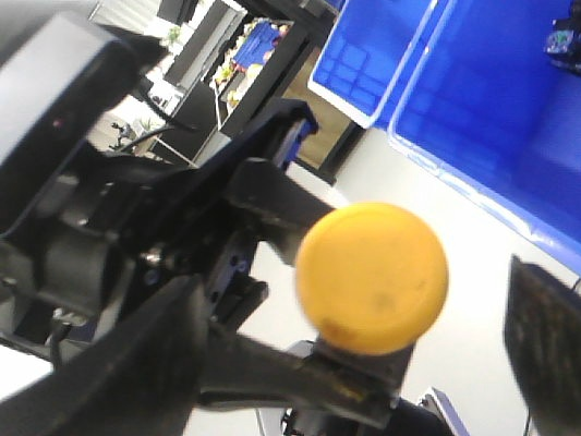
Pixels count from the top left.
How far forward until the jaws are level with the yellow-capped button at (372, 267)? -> In the pointing direction, the distance still to close between the jaws and the yellow-capped button at (372, 267) is 0.7 in.
